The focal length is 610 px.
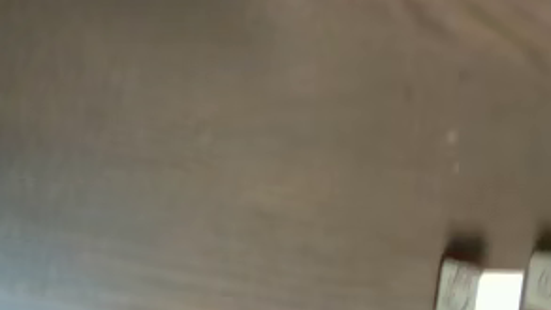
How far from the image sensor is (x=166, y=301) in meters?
0.269

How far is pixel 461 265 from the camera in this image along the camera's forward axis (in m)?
0.335

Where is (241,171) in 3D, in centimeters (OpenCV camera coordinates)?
(-1.6, 0.8, 28.3)

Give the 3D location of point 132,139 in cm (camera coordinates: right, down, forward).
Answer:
(-6.1, -0.6, 25.7)

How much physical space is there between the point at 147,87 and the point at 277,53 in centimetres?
6.5

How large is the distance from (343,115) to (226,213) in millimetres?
77

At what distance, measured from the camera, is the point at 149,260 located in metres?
0.264

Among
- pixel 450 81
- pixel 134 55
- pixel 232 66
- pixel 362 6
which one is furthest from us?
pixel 450 81

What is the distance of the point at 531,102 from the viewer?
371 millimetres

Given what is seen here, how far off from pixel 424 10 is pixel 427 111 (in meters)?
0.053

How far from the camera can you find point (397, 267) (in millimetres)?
331

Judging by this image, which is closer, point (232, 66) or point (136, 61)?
point (136, 61)

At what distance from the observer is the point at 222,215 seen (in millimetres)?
280

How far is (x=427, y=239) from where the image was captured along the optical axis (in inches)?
13.36

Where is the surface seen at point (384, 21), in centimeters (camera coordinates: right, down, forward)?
(5.5, -6.8, 31.7)

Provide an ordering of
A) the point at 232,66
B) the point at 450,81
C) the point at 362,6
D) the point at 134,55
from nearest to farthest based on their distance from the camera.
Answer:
the point at 134,55, the point at 232,66, the point at 362,6, the point at 450,81

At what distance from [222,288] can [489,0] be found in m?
0.216

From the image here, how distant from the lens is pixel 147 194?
0.262 meters

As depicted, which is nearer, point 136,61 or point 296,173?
point 136,61

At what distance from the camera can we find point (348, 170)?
31.2 cm

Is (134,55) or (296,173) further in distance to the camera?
(296,173)

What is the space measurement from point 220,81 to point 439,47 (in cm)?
12.9

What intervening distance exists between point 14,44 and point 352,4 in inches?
6.37
